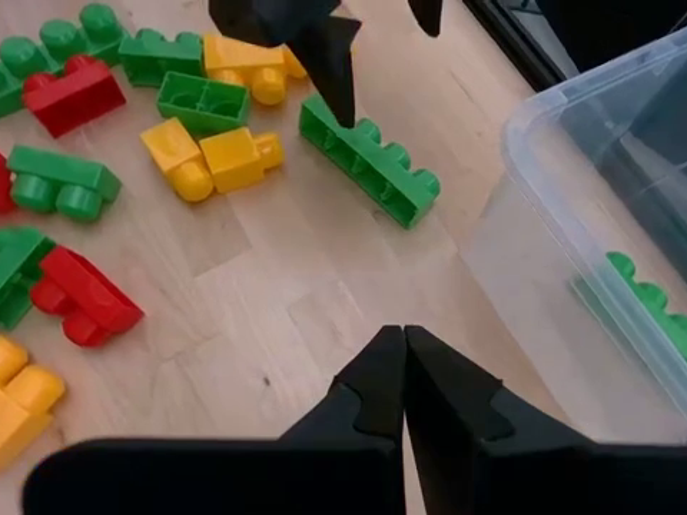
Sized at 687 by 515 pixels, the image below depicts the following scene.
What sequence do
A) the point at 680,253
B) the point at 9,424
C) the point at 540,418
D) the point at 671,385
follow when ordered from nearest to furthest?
the point at 540,418
the point at 671,385
the point at 9,424
the point at 680,253

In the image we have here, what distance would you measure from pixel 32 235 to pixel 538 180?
1.026 ft

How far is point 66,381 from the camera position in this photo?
307mm

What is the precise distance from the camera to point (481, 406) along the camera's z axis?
6.5cm

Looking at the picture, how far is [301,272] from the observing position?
0.347 metres

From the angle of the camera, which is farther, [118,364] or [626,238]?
[626,238]

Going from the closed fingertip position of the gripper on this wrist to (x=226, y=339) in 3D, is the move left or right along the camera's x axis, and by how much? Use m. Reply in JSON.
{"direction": "left", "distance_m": 0.096}

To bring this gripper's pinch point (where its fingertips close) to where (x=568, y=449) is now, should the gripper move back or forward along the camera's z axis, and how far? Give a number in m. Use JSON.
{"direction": "back", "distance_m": 0.071}

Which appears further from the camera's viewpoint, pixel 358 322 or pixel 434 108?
pixel 434 108

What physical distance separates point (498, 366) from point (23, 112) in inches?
16.56

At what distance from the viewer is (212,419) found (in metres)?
0.306

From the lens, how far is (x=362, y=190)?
1.231 ft

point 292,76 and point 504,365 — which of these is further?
point 292,76

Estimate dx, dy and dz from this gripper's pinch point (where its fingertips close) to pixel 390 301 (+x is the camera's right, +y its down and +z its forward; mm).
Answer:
(20, 14, 236)

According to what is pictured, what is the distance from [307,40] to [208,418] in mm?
242

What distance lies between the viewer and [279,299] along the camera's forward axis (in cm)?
33.8

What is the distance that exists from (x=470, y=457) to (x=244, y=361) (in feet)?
0.913

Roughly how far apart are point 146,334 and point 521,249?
254 millimetres

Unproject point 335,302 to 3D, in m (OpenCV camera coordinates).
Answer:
(-0.005, 0.033, 0.341)

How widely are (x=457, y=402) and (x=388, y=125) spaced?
0.362 m

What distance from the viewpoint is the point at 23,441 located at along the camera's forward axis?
0.281 metres

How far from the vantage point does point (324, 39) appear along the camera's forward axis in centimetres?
25.6

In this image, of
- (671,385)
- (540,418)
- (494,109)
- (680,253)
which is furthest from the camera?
(494,109)

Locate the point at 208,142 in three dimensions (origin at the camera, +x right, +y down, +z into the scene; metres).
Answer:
(-0.099, -0.084, 0.342)

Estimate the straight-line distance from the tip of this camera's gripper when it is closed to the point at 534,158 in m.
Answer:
0.160

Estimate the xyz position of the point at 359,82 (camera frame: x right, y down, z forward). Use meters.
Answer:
(0.015, -0.158, 0.415)

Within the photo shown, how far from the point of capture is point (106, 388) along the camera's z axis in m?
0.307
